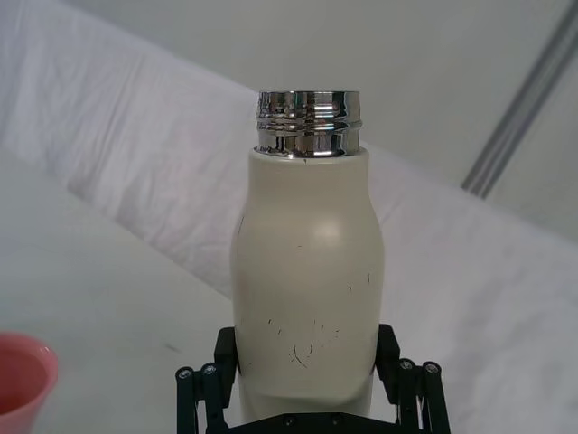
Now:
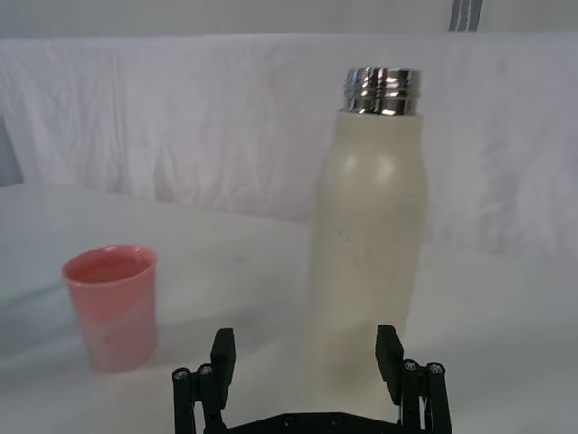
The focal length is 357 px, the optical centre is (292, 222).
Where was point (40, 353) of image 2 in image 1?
out of view
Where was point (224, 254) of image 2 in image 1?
[158, 331]
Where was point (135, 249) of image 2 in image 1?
[41, 348]
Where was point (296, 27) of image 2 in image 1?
hidden
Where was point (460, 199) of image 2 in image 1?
[421, 353]
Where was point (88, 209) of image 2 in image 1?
[35, 203]
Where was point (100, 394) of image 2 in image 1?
out of view
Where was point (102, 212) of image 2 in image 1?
[49, 215]
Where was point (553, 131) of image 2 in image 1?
[532, 329]
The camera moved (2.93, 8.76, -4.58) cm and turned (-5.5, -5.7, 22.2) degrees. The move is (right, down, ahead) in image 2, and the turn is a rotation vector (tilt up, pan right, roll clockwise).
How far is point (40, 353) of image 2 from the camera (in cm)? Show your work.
Same point in image 1: out of view, so can't triangulate
Depth by eye ≈ 29.8 cm
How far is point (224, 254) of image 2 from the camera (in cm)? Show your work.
Same point in image 1: (158, 331)
Lens distortion: small
Without the rotation = (158, 331) rotated by (5.5, 5.7, -22.2) degrees = (241, 326)
Disparity in y = 326 − 254 = 72 px
Pixels from centre = 326 − 222 = 104 px
Depth = (focal length × move down − pixels from centre × move ahead) ÷ disparity = (357 × 8.76 − 104 × (-4.58)) ÷ 72 = (3127.32 − (-476.32)) ÷ 72 = 3603.64 ÷ 72 = 50.1 cm
